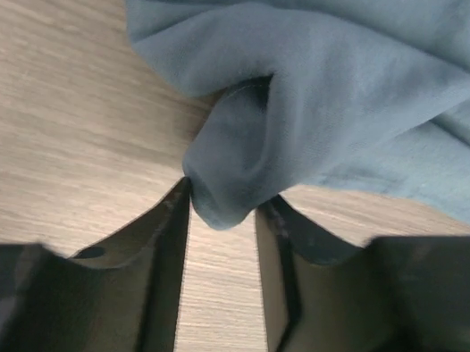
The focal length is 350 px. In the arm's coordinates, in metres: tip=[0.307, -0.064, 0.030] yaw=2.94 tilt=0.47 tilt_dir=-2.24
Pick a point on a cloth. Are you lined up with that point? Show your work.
Cloth: at (359, 46)
Going straight down, the gripper lands at: (224, 186)
Gap right in the image ≈ 0.053 m
Gap up in the image ≈ 0.058 m
Image right, in the arm's axes = (cos(yaw), sin(yaw)) = (cos(2.94), sin(2.94)) = (-0.980, 0.200)
Image up, in the arm's axes = (-sin(yaw), cos(yaw)) = (-0.200, -0.980)
Move = gap right × image right + gap up × image up = 0.053 × (-0.980, 0.200) + 0.058 × (-0.200, -0.980) = (-0.064, -0.046) m
Goal = tip + move = (0.307, -0.064) + (-0.064, -0.046) = (0.243, -0.110) m
Distance to move = √((-0.064)² + (-0.046)²) = 0.079 m
Lined up (within 0.02 m)? 0.079 ≥ 0.02, so no
